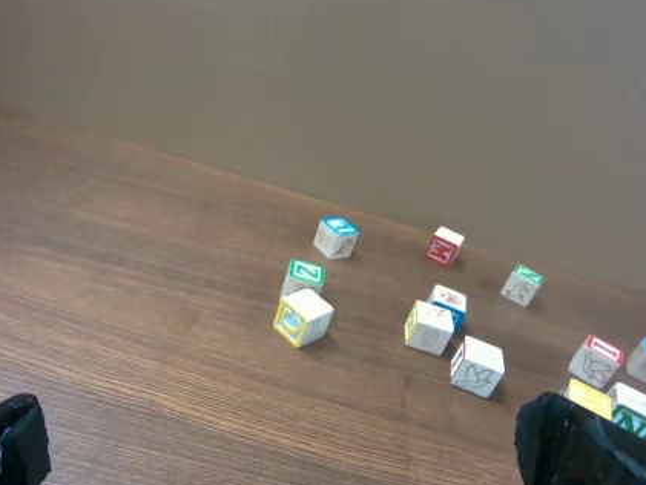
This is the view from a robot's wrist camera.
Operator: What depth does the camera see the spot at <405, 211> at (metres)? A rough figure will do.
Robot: around 0.64 m
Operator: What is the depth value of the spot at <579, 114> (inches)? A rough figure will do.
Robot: around 22 in
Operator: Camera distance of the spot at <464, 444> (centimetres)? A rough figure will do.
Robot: around 34 cm
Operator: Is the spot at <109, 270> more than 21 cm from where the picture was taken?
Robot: yep
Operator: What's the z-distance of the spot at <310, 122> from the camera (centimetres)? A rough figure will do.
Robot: around 59 cm
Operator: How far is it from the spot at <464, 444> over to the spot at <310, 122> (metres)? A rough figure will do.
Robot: around 0.39 m
